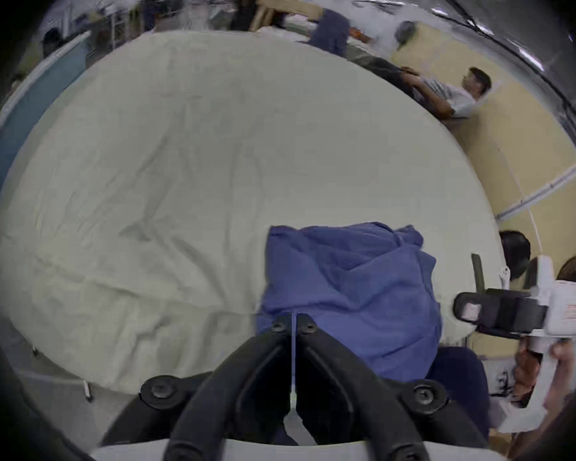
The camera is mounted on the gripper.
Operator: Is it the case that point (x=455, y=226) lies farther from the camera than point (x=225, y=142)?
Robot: yep
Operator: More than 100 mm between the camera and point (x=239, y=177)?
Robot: yep
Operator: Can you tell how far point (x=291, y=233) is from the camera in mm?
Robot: about 207 mm
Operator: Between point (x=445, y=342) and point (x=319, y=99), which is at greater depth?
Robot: point (x=319, y=99)
